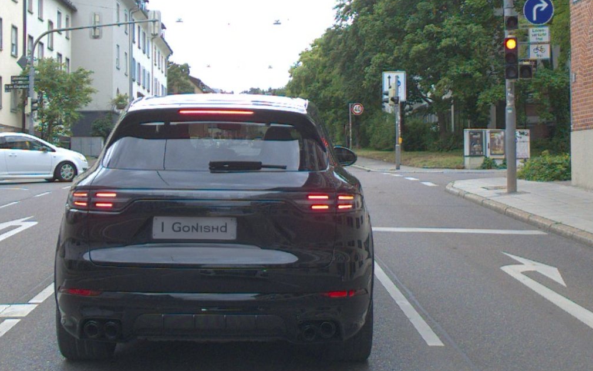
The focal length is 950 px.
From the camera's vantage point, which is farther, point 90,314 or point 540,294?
point 540,294

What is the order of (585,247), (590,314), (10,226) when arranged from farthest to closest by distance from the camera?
(10,226), (585,247), (590,314)

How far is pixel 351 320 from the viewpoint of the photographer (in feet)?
17.7

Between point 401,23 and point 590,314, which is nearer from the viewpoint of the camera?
point 590,314

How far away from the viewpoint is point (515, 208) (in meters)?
16.5

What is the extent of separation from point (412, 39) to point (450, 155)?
5519 millimetres

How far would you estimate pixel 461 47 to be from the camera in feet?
134

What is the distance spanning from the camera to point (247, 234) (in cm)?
537

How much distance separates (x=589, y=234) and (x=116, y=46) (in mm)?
59466

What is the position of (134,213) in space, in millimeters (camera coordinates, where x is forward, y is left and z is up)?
(5304, 905, -150)

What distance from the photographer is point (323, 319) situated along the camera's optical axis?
5.32m

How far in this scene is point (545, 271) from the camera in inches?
397

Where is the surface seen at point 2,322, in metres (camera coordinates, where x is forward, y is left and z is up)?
(7.34, 2.26, -1.00)

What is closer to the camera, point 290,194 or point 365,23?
point 290,194

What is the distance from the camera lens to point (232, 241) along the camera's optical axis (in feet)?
17.5

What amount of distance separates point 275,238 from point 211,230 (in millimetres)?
361

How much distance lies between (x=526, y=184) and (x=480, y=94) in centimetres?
1994

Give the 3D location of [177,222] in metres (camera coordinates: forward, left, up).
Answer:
(5.28, 0.66, -0.20)

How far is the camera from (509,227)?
14489mm

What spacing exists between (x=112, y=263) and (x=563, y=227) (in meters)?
9.84

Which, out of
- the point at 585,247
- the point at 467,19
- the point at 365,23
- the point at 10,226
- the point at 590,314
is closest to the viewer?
the point at 590,314

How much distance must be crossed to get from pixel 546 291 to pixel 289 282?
4.33 meters

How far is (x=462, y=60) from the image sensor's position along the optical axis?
135 ft
